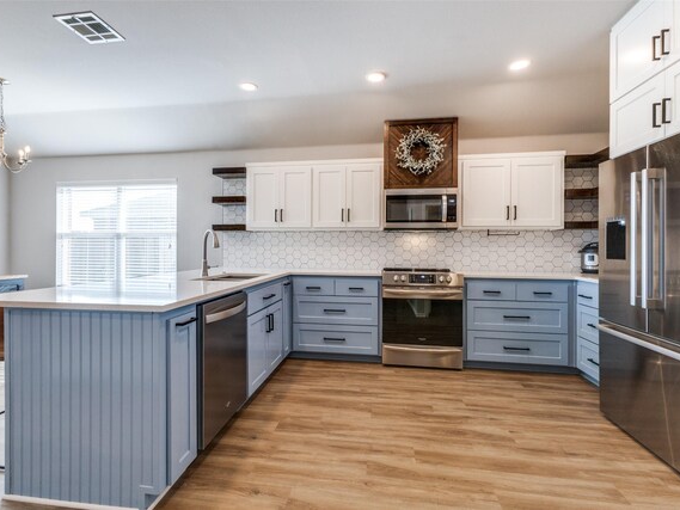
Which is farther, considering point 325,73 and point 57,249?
point 57,249

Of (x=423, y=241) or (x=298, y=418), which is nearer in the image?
(x=298, y=418)

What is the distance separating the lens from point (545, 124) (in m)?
3.98

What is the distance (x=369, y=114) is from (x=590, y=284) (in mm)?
2609

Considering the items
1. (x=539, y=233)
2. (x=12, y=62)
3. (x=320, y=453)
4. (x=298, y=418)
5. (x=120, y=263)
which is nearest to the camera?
(x=320, y=453)

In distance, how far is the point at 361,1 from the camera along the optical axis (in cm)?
237

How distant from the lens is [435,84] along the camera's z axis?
3.42 m

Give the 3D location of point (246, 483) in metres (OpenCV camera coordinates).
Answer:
(-0.46, 1.12, 1.82)

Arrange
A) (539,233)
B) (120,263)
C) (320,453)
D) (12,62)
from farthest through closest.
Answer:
(120,263) > (539,233) > (12,62) > (320,453)

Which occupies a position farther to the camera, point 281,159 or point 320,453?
point 281,159

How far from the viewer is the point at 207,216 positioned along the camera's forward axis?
186 inches

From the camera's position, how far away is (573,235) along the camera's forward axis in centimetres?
414

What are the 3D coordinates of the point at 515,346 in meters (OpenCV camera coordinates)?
(1.67, 0.88, 3.61)

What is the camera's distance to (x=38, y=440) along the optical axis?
165cm

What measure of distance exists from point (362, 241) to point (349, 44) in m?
2.19

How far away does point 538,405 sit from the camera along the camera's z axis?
284 cm

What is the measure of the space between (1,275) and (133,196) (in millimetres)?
1961

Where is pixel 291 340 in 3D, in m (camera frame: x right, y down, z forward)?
(-0.52, 0.90, 3.90)

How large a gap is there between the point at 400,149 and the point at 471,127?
84 centimetres

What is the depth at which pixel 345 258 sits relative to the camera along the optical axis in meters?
4.50

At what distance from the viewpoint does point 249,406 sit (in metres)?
2.70

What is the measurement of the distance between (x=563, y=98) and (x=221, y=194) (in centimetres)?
383

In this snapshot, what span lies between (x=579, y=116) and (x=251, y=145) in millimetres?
3560
